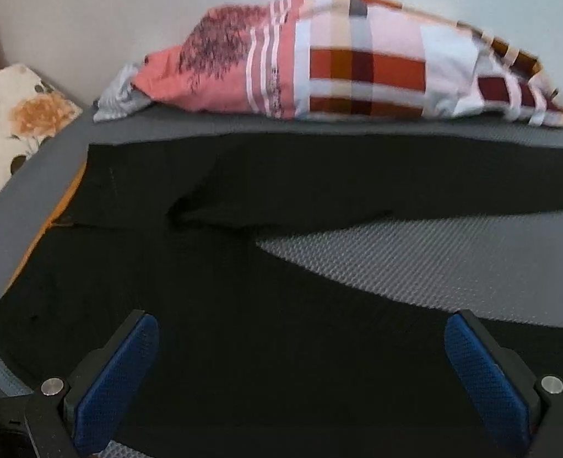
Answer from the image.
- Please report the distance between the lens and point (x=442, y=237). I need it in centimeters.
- approximately 31.9 centimeters
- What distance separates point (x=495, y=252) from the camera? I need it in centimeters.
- approximately 29.5 centimeters
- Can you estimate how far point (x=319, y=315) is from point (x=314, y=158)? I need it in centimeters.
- approximately 23.1 centimeters
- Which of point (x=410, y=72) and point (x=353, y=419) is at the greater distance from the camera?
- point (x=410, y=72)
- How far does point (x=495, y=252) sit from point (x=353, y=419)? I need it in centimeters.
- approximately 21.8 centimeters
